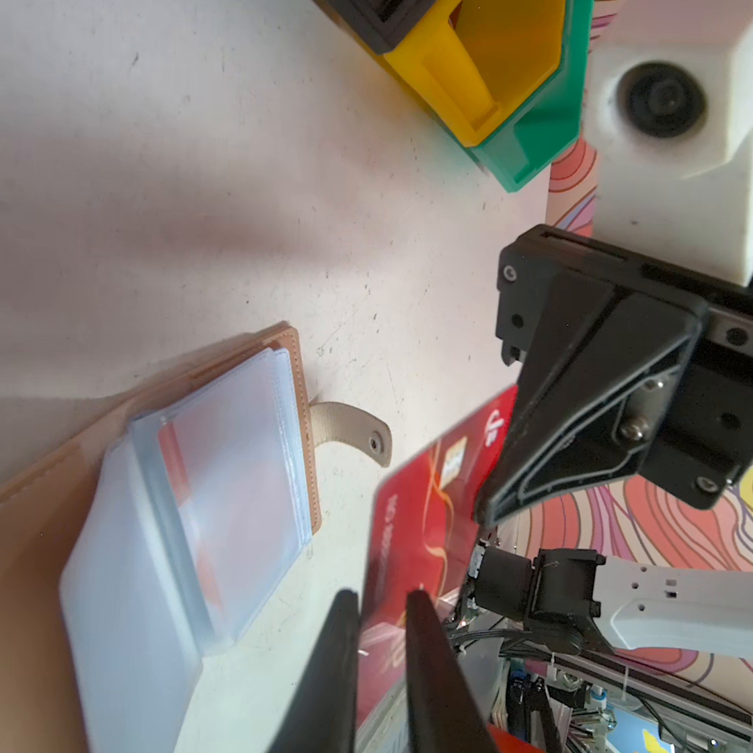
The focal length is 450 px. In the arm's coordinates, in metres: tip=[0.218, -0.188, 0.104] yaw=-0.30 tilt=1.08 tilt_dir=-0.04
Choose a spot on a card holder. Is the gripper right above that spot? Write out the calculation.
Card holder: at (222, 495)
Spot straight below the gripper: (125, 511)
Gap right in the image ≈ 0.033 m
Gap up in the image ≈ -0.011 m, ignoring height (the point only appears above the landing spot because of the viewpoint)
Image right, in the arm's axes = (cos(yaw), sin(yaw)) = (cos(-0.30), sin(-0.30)) = (0.955, -0.296)
Image up, in the arm's axes = (-sin(yaw), cos(yaw)) = (0.296, 0.955)
Move = gap right * image right + gap up * image up = 0.033 * (0.955, -0.296) + (-0.011) * (0.296, 0.955) = (0.028, -0.020) m
New position = tip + move = (0.218, -0.188) + (0.028, -0.020) = (0.246, -0.208) m
Length of the move = sqrt(0.028^2 + (-0.020)^2) = 0.034 m
Lined up (within 0.02 m)? 0.034 >= 0.02, so no
